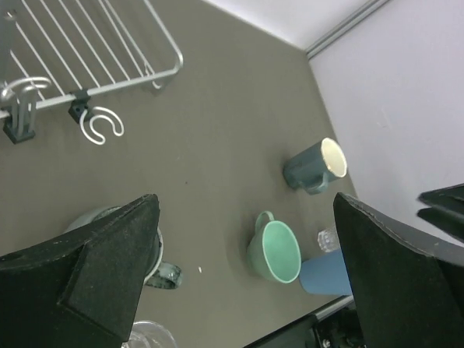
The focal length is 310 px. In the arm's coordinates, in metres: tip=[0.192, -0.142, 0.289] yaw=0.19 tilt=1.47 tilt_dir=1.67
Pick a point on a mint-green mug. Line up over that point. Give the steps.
Mint-green mug: at (273, 251)
Going straight down, the gripper lands at: (78, 281)
Offset right in the image: about 0.287 m
Offset up in the image: about 0.085 m
Image right, in the arm's axes = (cos(yaw), sin(yaw)) = (cos(0.19), sin(0.19)) = (0.982, 0.189)
Image up, in the arm's axes = (-sin(yaw), cos(yaw)) = (-0.189, 0.982)
Move = offset right * image right + offset up * image up = 0.287 * (0.982, 0.189) + 0.085 * (-0.189, 0.982) = (0.266, 0.138) m
Target = tip + move = (0.192, -0.142) + (0.266, 0.138) = (0.458, -0.004) m
Distance to move = sqrt(0.266^2 + 0.138^2) = 0.300 m
Lined up before moving (within 0.02 m)? 0.300 >= 0.02, so no
